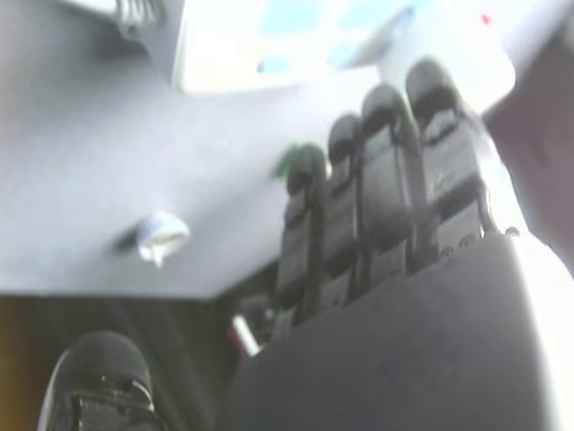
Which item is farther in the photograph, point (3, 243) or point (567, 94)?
point (567, 94)

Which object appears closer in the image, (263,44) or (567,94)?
(263,44)

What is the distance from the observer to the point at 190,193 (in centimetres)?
35.2

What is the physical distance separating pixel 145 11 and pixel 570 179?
0.672 m

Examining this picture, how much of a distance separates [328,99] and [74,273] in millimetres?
257

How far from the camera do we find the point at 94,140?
9.22 inches

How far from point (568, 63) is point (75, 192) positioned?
0.648m

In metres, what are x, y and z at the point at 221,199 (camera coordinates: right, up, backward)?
(-0.061, 0.015, -0.401)

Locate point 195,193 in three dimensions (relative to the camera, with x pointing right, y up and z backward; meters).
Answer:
(-0.077, 0.018, -0.359)

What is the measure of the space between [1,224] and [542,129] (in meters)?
0.703

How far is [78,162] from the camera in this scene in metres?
0.243

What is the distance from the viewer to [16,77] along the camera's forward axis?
17.7 centimetres

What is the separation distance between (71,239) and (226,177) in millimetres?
126

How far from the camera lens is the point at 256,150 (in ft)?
1.160

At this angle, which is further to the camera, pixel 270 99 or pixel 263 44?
pixel 270 99

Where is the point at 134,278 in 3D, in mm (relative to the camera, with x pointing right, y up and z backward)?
(-162, -68, -453)

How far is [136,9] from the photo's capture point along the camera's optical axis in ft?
0.498

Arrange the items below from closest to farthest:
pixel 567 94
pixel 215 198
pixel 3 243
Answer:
pixel 3 243 → pixel 215 198 → pixel 567 94

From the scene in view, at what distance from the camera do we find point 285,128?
34.4 centimetres

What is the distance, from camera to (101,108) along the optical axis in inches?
8.53

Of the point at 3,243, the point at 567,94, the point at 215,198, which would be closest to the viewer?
the point at 3,243

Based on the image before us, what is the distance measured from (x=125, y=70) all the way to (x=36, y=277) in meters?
0.205

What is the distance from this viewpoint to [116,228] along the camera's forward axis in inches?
13.19
